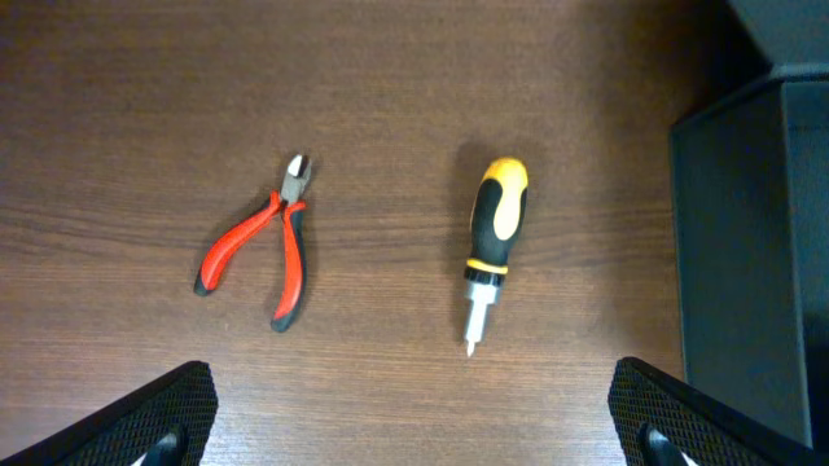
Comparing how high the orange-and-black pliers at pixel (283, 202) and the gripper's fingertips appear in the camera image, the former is higher.
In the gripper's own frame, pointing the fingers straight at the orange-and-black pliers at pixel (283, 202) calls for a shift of 83 millimeters to the left and 27 millimeters down.
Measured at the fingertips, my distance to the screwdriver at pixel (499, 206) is 159 millimeters.
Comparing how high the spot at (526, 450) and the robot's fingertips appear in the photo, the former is lower.
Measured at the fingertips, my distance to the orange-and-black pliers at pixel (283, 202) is 198 millimeters.
